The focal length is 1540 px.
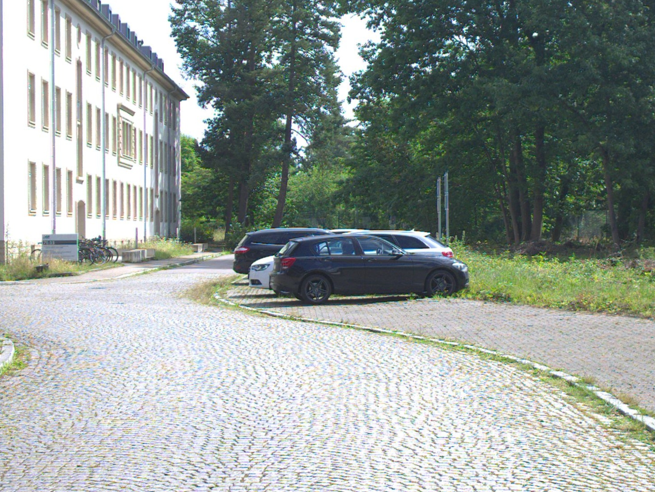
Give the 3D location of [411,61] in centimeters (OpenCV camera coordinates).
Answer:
(412, -902, 7606)

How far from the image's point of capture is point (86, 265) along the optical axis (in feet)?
176

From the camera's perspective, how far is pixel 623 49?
6775 centimetres

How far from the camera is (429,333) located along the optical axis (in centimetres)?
2415

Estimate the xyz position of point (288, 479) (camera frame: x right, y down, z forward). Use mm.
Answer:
(-241, 1419, 9468)

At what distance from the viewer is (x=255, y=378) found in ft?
52.2

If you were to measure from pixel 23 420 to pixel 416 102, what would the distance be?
223 feet

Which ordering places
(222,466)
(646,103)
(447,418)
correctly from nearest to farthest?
1. (222,466)
2. (447,418)
3. (646,103)

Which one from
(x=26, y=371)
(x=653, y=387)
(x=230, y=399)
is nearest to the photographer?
(x=230, y=399)

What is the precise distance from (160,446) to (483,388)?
5.06 metres

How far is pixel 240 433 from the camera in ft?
38.0

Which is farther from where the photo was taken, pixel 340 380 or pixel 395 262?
pixel 395 262

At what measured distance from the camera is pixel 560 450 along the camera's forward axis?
10982 millimetres

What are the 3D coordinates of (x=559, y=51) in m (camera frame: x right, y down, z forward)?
(11.75, -9.77, 78.31)

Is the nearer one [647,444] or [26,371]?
[647,444]

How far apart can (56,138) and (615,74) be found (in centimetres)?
2414

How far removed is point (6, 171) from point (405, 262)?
27.8 metres

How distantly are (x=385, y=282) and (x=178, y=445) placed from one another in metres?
21.9

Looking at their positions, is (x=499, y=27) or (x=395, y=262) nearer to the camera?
(x=395, y=262)

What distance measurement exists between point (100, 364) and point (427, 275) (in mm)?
15686

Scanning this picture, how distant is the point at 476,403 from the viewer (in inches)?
546

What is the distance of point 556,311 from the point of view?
94.6ft

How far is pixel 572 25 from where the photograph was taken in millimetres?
67602
